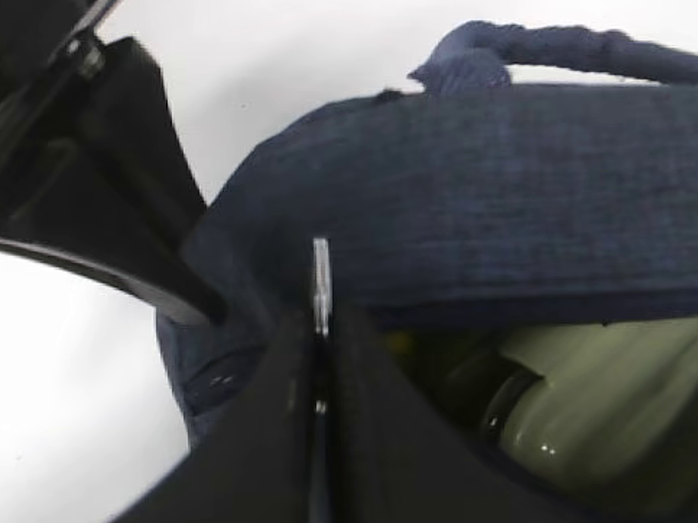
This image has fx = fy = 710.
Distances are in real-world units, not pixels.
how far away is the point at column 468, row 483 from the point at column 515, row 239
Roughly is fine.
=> 7cm.
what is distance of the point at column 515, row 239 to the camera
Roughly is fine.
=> 14cm.
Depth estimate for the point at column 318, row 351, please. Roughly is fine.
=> 11cm.
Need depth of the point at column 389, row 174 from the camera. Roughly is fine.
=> 14cm.
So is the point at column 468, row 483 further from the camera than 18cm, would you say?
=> No.
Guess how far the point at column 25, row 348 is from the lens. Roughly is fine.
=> 31cm.
